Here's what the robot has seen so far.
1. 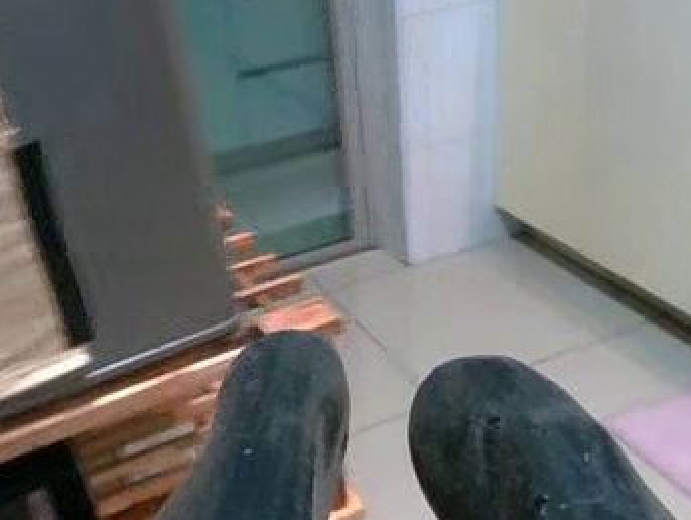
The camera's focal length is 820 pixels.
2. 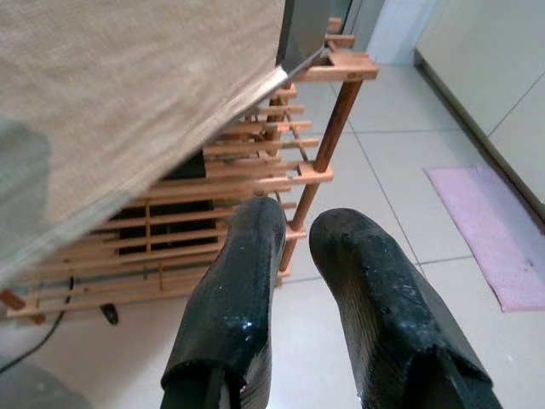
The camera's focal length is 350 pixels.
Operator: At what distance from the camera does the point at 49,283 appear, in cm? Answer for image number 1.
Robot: About 42.4 centimeters.
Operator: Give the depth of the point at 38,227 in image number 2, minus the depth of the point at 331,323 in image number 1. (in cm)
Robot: -33.9 centimeters.
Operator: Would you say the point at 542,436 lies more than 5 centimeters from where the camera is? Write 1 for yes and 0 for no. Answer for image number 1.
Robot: 1
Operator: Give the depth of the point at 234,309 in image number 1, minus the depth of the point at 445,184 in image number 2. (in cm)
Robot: -60.3 centimeters.
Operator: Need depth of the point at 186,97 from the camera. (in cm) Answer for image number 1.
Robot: About 43.1 centimeters.
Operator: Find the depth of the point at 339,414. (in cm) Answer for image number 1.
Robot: About 9.6 centimeters.
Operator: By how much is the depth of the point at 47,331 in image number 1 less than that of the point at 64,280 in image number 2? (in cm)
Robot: 33.5 centimeters.
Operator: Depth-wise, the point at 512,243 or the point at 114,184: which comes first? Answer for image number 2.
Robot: The point at 114,184.
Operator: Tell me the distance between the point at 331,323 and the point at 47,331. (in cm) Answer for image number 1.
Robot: About 18.2 centimeters.
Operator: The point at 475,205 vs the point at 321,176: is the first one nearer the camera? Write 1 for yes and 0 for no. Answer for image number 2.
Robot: 0
